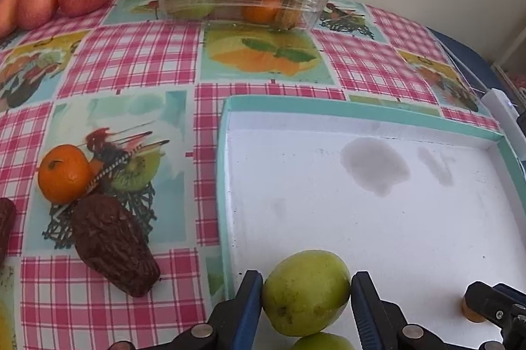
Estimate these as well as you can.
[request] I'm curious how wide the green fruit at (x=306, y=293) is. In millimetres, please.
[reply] 41 millimetres
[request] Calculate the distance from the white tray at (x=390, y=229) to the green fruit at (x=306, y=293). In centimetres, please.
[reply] 9.7 centimetres
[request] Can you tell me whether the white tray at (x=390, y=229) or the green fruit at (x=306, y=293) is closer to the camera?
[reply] the green fruit
